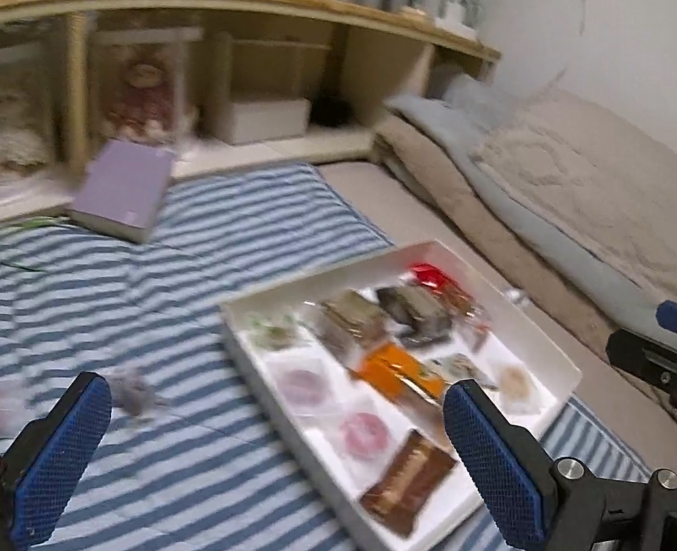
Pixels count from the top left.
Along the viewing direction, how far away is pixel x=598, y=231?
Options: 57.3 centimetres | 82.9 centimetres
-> 57.3 centimetres
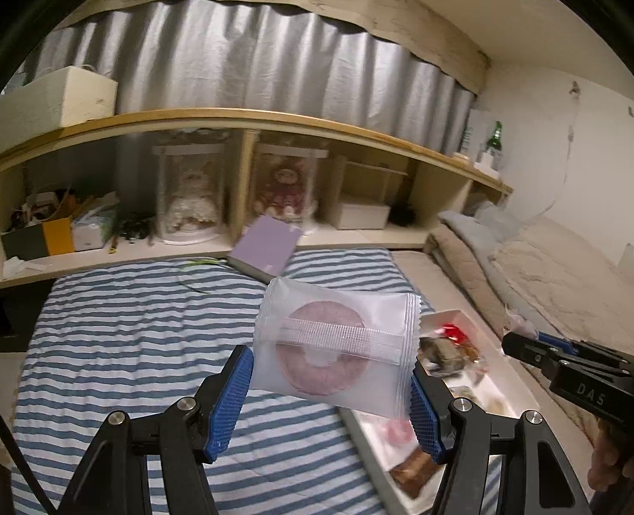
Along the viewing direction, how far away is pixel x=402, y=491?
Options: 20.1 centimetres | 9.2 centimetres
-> 20.1 centimetres
